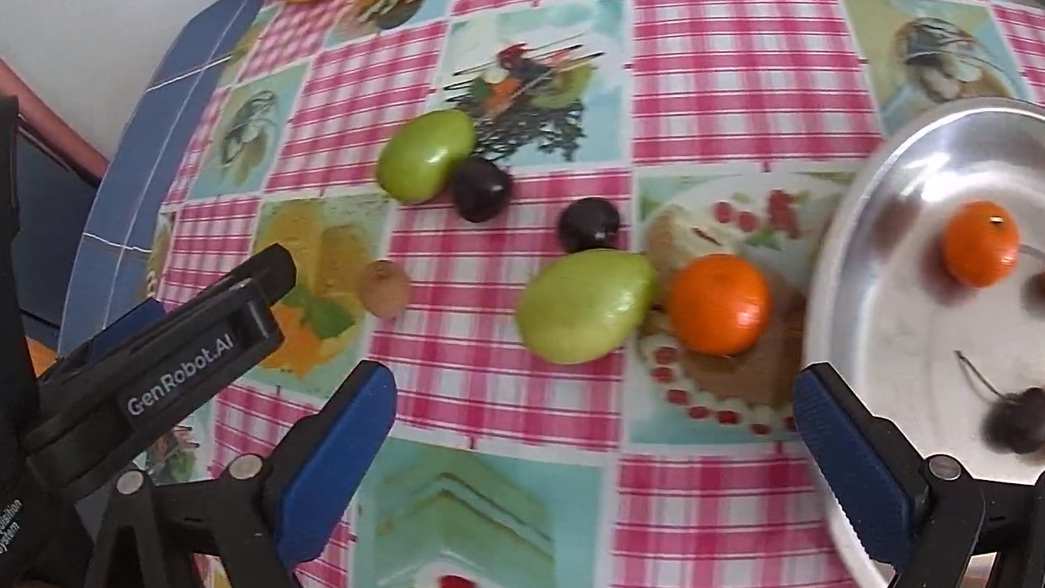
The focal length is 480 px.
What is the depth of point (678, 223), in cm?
20.5
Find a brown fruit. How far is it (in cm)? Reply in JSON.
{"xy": [384, 292], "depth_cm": 19.9}
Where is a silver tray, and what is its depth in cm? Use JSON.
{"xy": [887, 316], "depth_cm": 16.6}
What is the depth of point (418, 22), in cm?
30.4
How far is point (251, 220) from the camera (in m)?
0.268
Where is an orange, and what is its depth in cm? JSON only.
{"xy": [718, 302], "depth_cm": 15.8}
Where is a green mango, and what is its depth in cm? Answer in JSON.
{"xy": [592, 299], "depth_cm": 16.6}
